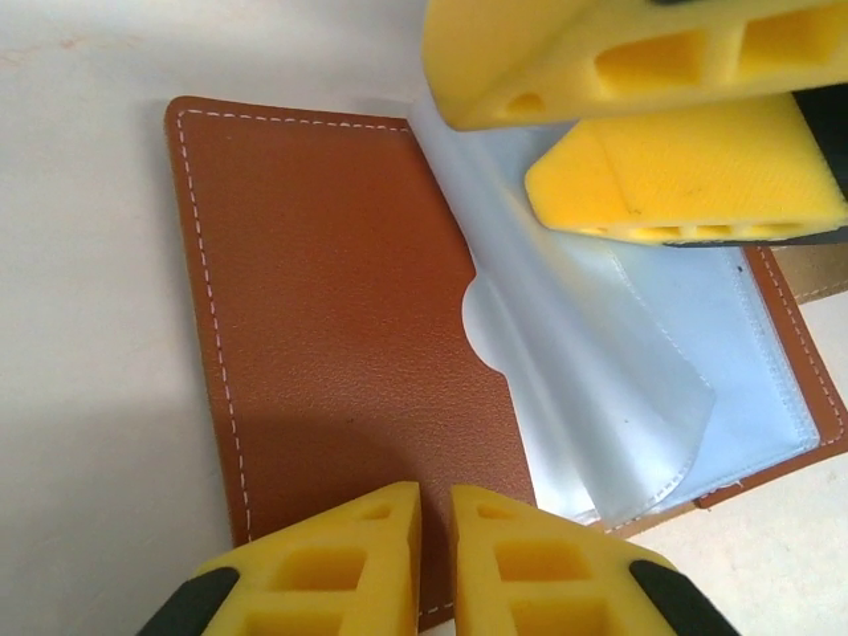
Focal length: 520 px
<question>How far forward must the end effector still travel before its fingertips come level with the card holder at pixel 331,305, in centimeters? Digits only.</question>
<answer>2.2</answer>
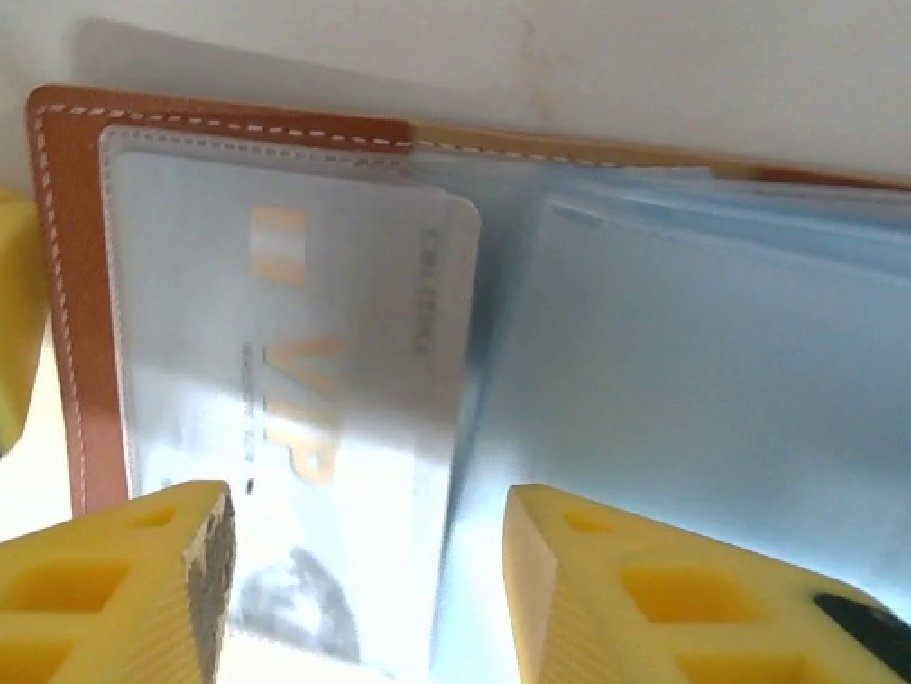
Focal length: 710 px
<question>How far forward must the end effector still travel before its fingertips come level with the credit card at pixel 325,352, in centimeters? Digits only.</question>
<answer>2.1</answer>
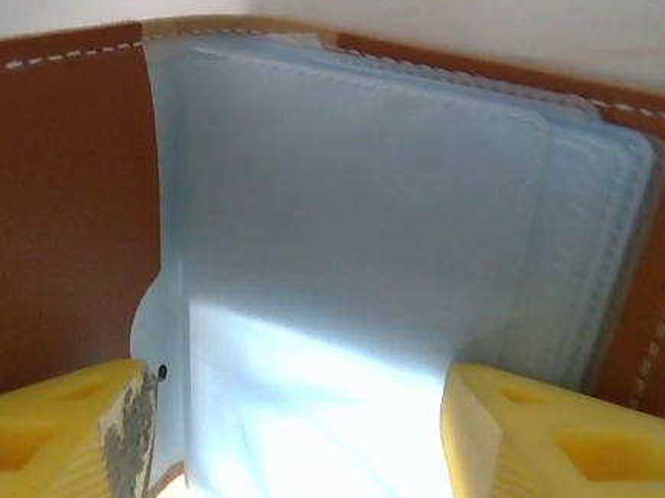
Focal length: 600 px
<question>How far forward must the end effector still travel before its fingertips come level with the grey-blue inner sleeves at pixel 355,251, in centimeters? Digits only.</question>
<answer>1.4</answer>
